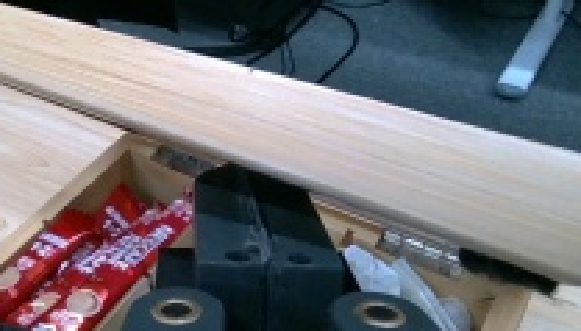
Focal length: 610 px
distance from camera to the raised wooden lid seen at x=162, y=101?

92 millimeters

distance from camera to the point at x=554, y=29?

1700 millimeters

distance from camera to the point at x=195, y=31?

1806 millimeters

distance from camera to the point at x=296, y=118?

86 millimeters

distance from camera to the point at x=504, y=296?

252 millimeters

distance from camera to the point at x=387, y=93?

1582 millimeters

